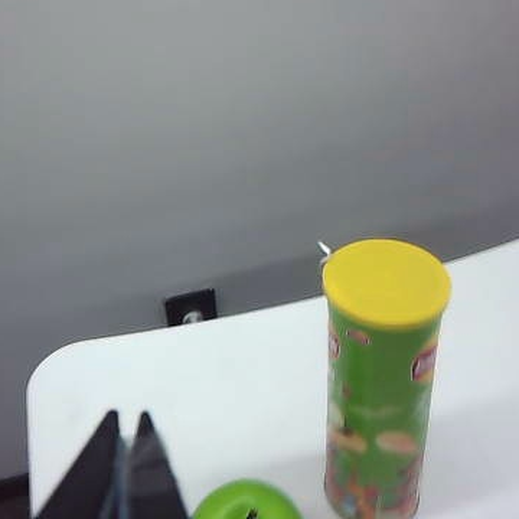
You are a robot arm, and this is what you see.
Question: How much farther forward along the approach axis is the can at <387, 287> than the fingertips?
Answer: about 22.9 centimeters

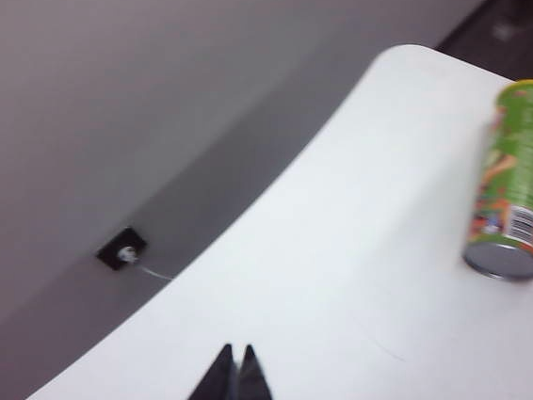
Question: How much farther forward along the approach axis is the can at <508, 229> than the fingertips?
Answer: about 25.5 centimeters

